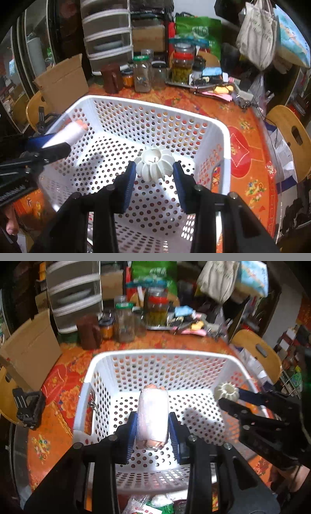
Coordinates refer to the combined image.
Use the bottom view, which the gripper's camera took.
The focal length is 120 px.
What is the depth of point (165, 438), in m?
0.102
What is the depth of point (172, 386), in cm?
28.6
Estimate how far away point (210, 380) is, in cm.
28.0
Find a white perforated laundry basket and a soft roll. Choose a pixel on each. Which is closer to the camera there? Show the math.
White perforated laundry basket: at (155, 356), depth ≈ 21.8 cm
Soft roll: at (153, 414), depth ≈ 11.3 cm
Compare the depths: 11.3 < 21.8
Closer: soft roll
